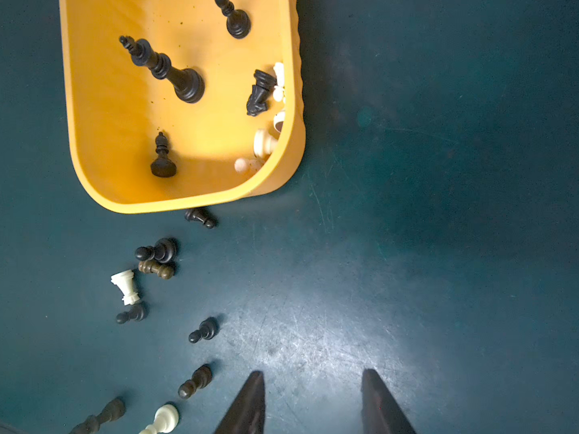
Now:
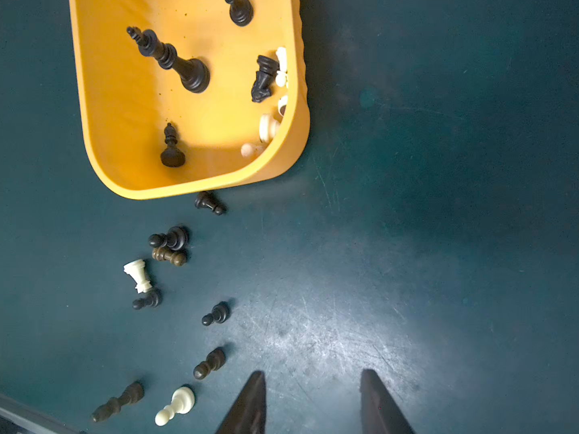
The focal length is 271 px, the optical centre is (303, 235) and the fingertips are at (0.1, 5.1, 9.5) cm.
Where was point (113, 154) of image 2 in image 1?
[101, 166]
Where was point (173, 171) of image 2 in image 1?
[163, 182]
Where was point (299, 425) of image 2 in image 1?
out of view
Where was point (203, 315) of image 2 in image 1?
[190, 332]
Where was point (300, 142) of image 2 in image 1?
[295, 159]
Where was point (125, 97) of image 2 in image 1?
[115, 105]
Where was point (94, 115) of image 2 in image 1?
[81, 124]
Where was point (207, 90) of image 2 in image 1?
[201, 100]
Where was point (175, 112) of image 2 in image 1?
[167, 121]
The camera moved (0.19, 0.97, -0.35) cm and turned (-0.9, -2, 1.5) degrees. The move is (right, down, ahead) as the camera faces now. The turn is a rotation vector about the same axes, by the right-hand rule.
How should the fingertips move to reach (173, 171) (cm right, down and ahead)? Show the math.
Match in image 1: (163, 182)
Lens distortion: small, but non-square pixels can throw off triangulation
Depth by eye: about 24.5 cm
Right of the camera: about -11.8 cm
Down from the camera: about -5.4 cm
From the fingertips = (right, down, depth) - fingertips = (-11.8, -5.4, 24.5) - (0.1, 5.1, 9.5) = (-11.9, -10.5, 15.0) cm
Between the fingers? no
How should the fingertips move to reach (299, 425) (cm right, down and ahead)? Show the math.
Match in image 1: out of view, so can't triangulate
Depth by eye: about 23.1 cm
Right of the camera: about -0.3 cm
Down from the camera: about 15.1 cm
From the fingertips = (right, down, depth) - fingertips = (-0.3, 15.1, 23.1) - (0.1, 5.1, 9.5) = (-0.4, 10.0, 13.6) cm
Between the fingers? no
